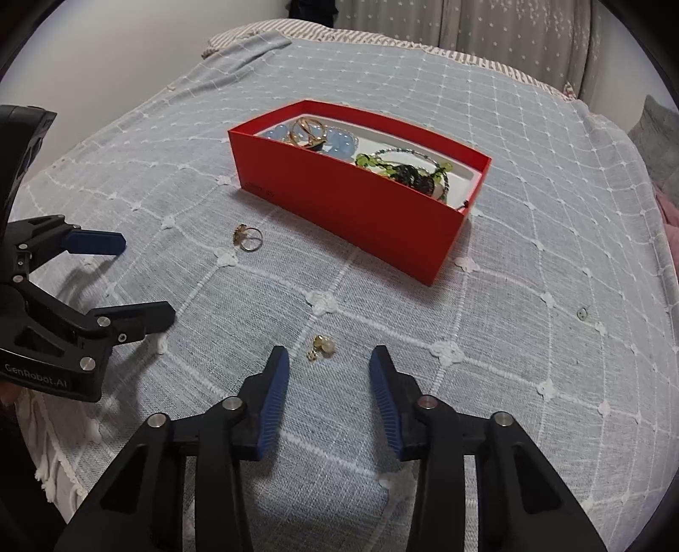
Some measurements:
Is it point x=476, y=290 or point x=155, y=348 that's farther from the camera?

Point x=476, y=290

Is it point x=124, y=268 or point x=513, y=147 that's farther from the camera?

Point x=513, y=147

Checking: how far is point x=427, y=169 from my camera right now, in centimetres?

15.8 cm

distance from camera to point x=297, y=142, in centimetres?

18.1 cm

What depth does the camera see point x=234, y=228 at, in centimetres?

17.8 cm

